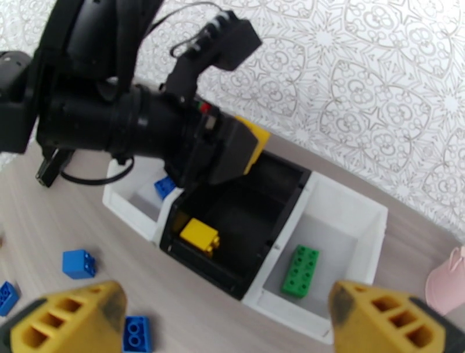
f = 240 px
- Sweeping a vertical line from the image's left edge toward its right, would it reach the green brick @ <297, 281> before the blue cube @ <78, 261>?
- no
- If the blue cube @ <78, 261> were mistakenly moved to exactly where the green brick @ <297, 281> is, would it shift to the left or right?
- right
